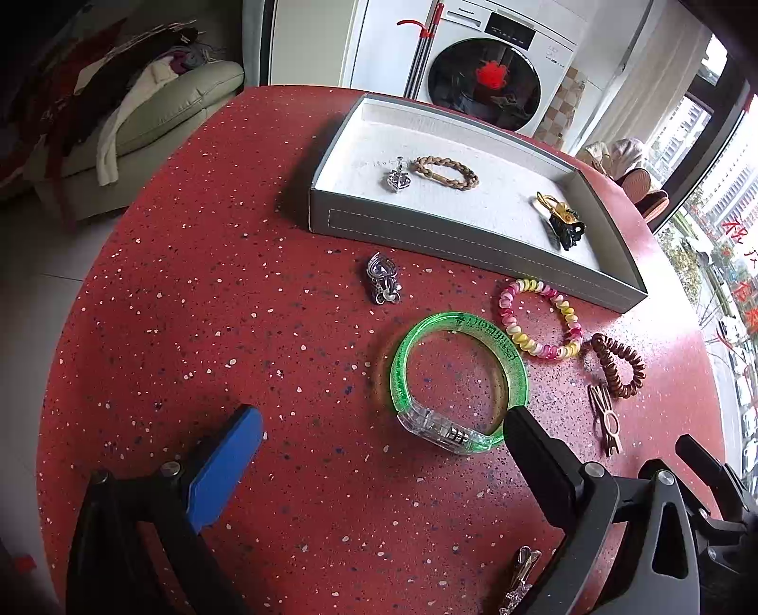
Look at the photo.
If the silver charm and the rabbit clip were swept leftward together in the camera's view, which of the silver charm or the rabbit clip would be at the back, liable to be bumped from behind? Format: JSON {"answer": "the rabbit clip"}
Turn the image a quarter turn counterclockwise. Which of the rabbit clip or the silver pendant would then be further right? Format: JSON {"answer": "the rabbit clip"}
A caption banner slides in from one edge of the photo. From which edge, bottom or top, must it come to cover the silver pendant before the rabbit clip? Format: JSON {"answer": "top"}
If the robot visits the rabbit clip first and then the silver pendant, which way does it travel between them, right or left? Format: JSON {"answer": "left"}
